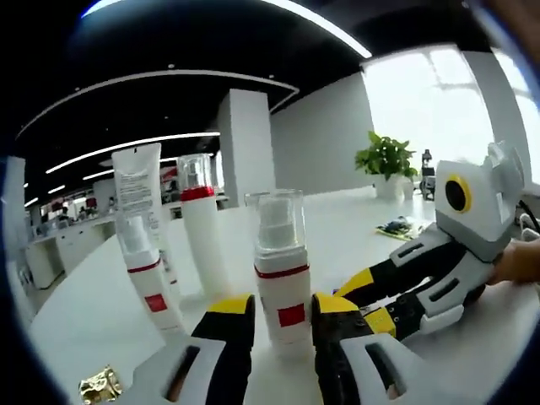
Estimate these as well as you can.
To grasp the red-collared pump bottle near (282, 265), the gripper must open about 1.2 inches.
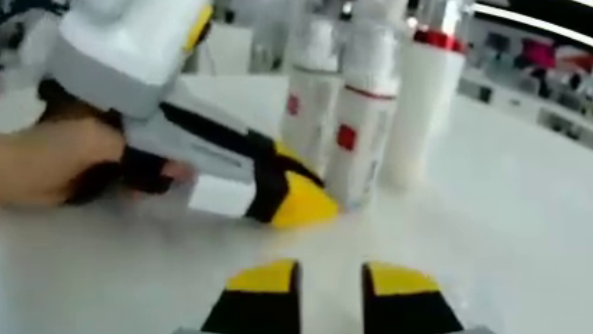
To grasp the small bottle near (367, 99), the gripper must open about 1.4 inches.
